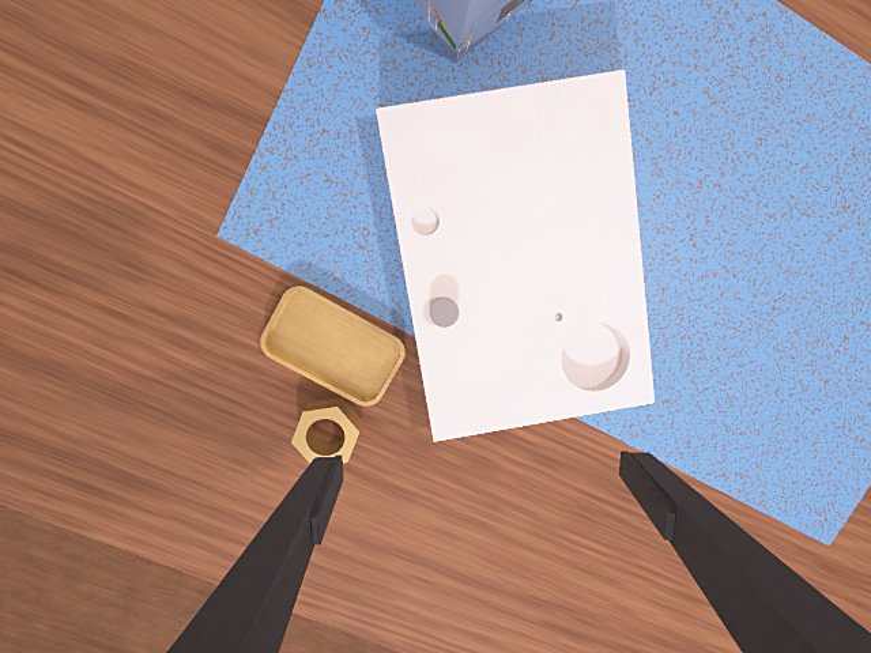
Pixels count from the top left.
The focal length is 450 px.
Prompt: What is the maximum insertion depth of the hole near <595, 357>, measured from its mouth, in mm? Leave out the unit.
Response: 8

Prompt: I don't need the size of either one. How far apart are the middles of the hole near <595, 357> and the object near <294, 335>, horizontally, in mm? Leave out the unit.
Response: 137

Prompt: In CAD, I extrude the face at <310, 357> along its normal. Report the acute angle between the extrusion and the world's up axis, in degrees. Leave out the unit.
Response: 0

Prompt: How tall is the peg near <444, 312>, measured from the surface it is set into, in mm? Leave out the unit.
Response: 7

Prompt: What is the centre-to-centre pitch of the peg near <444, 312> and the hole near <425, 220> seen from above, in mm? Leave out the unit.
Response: 45

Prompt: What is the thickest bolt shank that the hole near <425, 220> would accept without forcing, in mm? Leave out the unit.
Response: 14

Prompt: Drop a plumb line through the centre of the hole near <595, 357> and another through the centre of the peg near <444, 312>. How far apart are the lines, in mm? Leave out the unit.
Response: 83

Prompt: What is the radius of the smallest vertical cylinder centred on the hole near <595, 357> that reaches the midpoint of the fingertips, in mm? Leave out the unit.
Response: 78

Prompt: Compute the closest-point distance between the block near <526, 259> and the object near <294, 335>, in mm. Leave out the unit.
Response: 7

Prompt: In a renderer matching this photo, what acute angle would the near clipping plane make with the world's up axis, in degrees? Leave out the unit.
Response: 81

